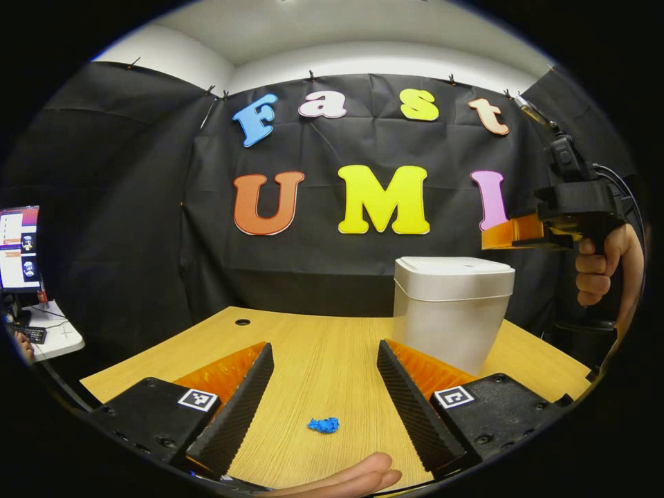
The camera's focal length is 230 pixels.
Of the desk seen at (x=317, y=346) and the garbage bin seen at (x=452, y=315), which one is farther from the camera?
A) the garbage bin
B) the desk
B
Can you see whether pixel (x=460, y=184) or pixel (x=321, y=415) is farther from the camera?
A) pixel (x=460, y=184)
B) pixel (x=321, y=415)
A
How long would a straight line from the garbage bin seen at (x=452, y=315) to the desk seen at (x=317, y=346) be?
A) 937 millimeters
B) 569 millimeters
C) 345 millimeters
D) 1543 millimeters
C
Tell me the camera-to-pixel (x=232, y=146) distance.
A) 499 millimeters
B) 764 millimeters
B
